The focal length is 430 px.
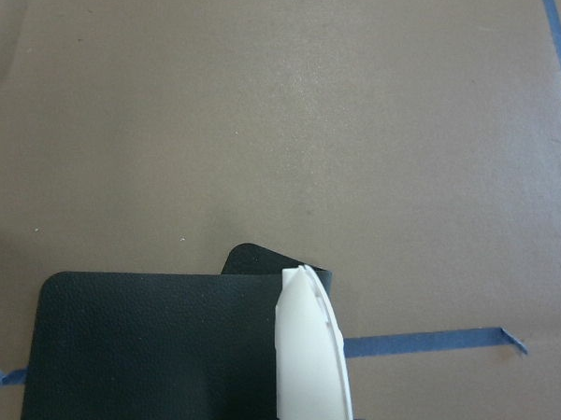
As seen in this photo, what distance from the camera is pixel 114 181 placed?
0.780ft

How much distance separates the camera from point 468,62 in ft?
0.967

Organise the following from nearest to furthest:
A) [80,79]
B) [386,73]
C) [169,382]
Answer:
[169,382], [80,79], [386,73]

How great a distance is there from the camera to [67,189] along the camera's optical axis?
0.233 meters

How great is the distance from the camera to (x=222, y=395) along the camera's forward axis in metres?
0.209

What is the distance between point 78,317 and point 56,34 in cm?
16.8

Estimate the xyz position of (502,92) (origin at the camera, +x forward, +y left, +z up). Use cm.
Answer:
(29.1, -14.9, 7.9)

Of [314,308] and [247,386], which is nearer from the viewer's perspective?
[314,308]

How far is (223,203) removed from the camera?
0.242 metres

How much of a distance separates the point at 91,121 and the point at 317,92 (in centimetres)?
13.4

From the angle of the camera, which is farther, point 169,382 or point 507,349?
point 507,349

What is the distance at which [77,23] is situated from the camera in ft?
0.865

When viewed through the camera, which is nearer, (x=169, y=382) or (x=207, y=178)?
(x=169, y=382)

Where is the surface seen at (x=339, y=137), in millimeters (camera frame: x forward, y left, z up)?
(264, -36, 44)

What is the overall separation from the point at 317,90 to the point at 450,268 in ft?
0.439

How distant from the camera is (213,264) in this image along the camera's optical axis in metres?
0.231

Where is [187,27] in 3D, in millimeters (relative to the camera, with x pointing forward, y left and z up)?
(273, 58, 114)

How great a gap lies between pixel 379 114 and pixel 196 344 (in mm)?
174

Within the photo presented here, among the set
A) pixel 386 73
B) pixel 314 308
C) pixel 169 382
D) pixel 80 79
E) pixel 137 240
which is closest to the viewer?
pixel 314 308

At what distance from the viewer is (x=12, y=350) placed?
0.207 meters

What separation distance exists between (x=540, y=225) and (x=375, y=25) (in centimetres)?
16.7

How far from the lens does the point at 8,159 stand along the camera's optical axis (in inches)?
9.20
